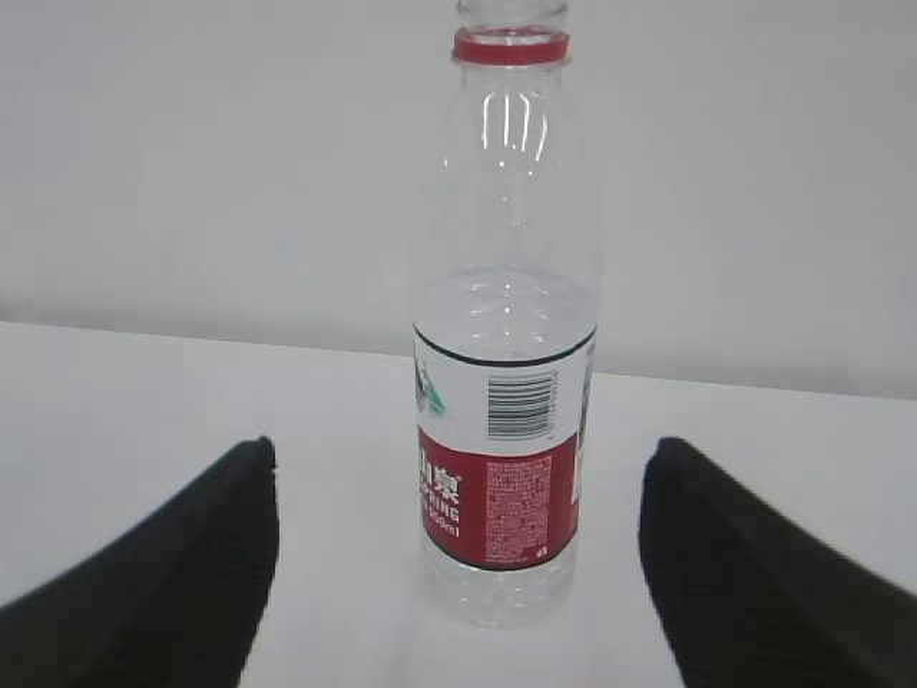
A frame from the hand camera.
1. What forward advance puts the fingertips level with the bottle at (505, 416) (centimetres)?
Looks like 9 cm.
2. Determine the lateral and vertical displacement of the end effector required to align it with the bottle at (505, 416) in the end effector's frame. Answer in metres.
Move the gripper 0.02 m to the right and 0.05 m down.
